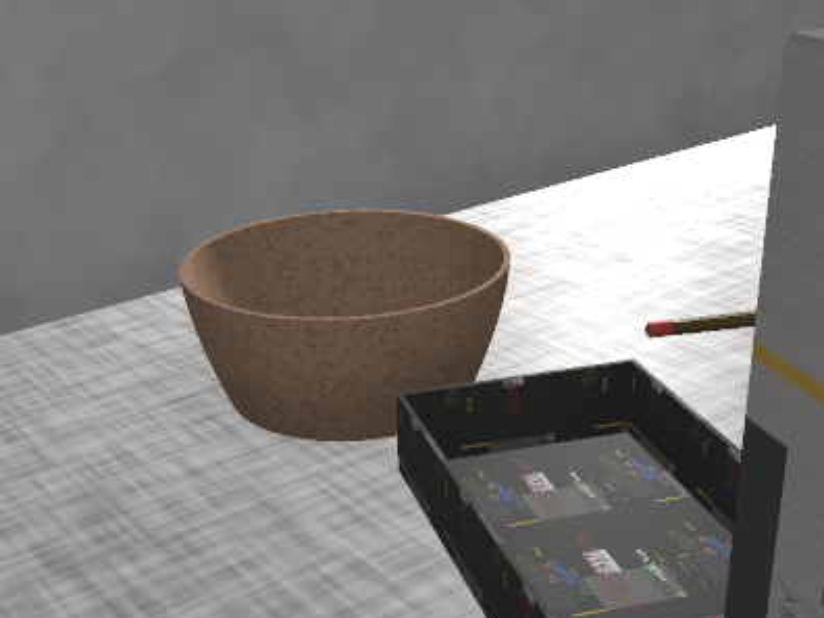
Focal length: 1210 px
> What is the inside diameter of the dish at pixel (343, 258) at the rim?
approx. 13.7 centimeters
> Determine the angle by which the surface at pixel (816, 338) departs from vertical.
approx. 0 deg
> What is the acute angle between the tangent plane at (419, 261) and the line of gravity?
approx. 14 deg
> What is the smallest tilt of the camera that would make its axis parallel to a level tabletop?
approx. 22 deg
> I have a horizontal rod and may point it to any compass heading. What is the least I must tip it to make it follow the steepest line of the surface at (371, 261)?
approx. 75 deg
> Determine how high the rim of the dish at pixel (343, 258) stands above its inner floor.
approx. 5.8 centimeters
